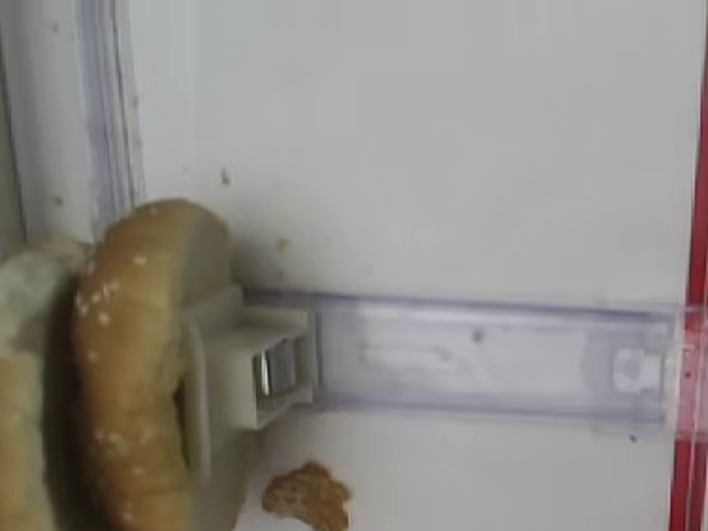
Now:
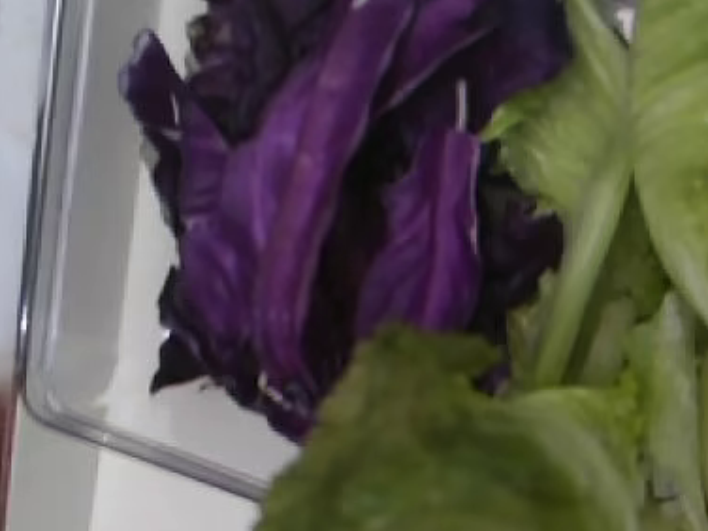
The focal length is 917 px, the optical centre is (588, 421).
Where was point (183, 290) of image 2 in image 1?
out of view
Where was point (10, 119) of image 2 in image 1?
out of view
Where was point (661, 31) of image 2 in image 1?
out of view
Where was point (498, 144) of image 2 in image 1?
out of view
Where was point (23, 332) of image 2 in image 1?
out of view
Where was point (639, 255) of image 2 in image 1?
out of view
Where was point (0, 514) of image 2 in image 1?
out of view
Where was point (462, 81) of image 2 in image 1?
out of view
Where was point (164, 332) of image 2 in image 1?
out of view
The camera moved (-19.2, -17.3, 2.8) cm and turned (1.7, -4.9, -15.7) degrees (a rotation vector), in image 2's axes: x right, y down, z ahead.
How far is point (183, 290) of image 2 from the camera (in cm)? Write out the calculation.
Same point in image 1: out of view, so can't triangulate
Estimated depth ≈ 22.5 cm
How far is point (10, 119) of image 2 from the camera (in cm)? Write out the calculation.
Same point in image 1: out of view, so can't triangulate
Estimated depth ≈ 24.7 cm
